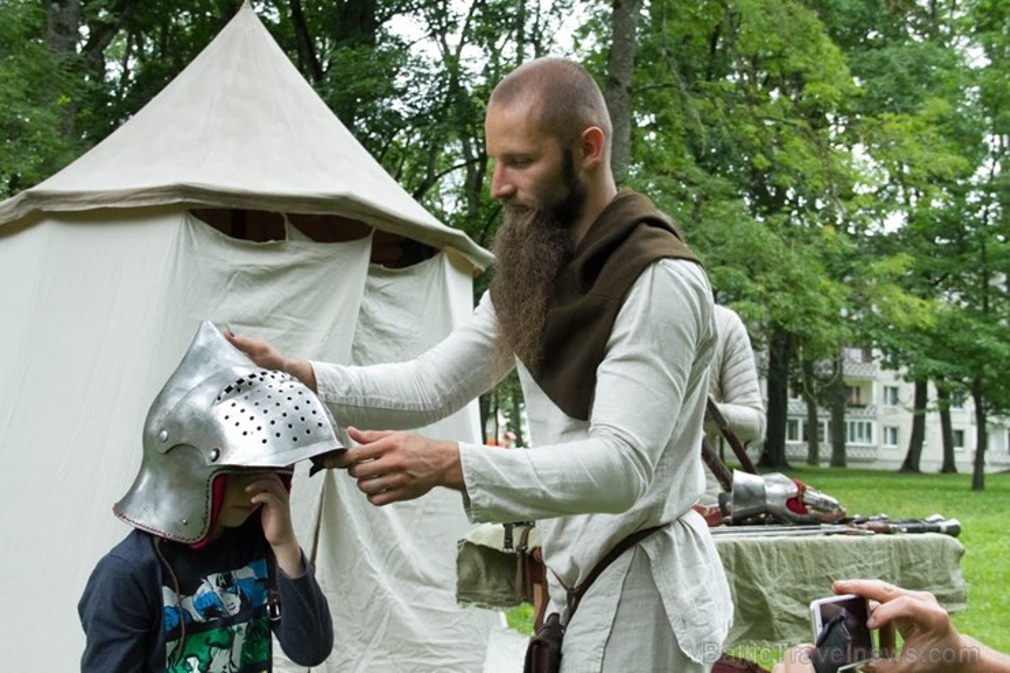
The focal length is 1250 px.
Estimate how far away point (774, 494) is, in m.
3.812
